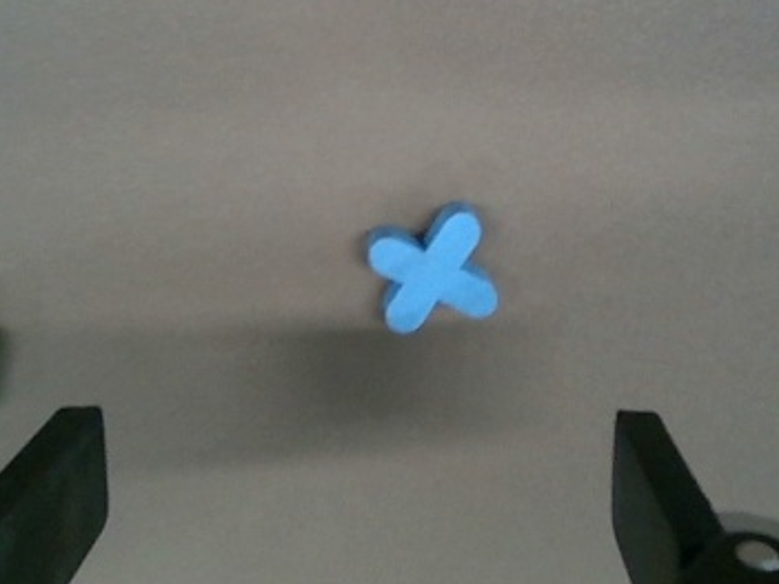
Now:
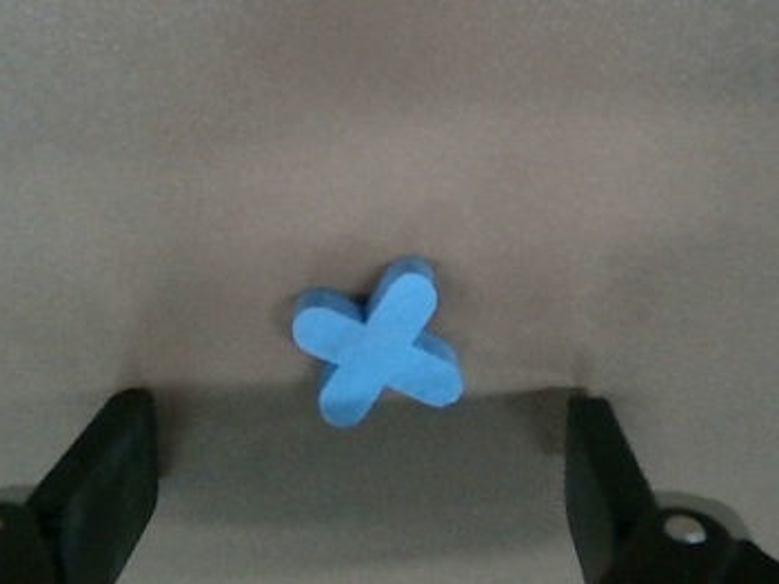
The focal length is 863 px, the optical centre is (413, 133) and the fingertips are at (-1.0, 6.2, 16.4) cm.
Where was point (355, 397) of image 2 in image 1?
[414, 309]
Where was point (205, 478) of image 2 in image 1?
[286, 376]
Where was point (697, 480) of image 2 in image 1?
[672, 382]
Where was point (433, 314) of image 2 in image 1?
[476, 245]
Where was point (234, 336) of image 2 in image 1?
[320, 260]
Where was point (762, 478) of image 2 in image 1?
[723, 383]
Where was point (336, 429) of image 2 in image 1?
[397, 334]
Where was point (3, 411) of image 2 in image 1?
[132, 321]
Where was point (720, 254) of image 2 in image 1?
[694, 204]
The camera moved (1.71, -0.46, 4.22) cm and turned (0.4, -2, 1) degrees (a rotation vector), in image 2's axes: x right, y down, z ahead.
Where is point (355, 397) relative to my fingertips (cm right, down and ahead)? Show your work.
In image 1: (414, 309)
Lens distortion: small
Without the rotation = (414, 309) rotated by (-0.4, 2, -1) degrees = (447, 315)
Shift in x = 447 − 355 = 92 px
Pixels from centre = 447 − 413 = 34 px
Depth = (focal length × move right − pixels from centre × move ahead) ÷ shift = (863 × 1.71 − 34 × 4.22) ÷ 92 = (1475.73 − 143.48) ÷ 92 = 1332.25 ÷ 92 = 14.5 cm
Right of the camera = (x − centre x) × depth ÷ focal length = (355 − 413) × 14.5 ÷ 863 = -1.0 cm
Down from the camera = (y − centre y) × depth ÷ focal length = (397 − 133) × 14.5 ÷ 863 = 4.4 cm
Offset = (right, down, depth) − fingertips = (-1.0, 4.4, 14.5) − (-1.0, 6.2, 16.4) = (0.0, -1.8, -1.9) cm
Would closing now pinch that exact spot? no
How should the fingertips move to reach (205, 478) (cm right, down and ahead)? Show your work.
In image 1: (286, 376)
Lens distortion: small
Without the rotation = (286, 376) rotated by (-0.4, 2, -1) degrees = (321, 383)
Shift in x = 321 − 205 = 116 px
Pixels from centre = 321 − 413 = -92 px
Depth = (focal length × move right − pixels from centre × move ahead) ÷ shift = (863 × 1.71 − (-92) × 4.22) ÷ 116 = (1475.73 − (-388.24)) ÷ 116 = 1863.97 ÷ 116 = 16.1 cm
Right of the camera = (x − centre x) × depth ÷ focal length = (205 − 413) × 16.1 ÷ 863 = -3.9 cm
Down from the camera = (y − centre y) × depth ÷ focal length = (478 − 133) × 16.1 ÷ 863 = 6.4 cm
Offset = (right, down, depth) − fingertips = (-3.9, 6.4, 16.1) − (-1.0, 6.2, 16.4) = (-2.9, 0.2, -0.3) cm
Would closing now pinch that exact spot? maybe
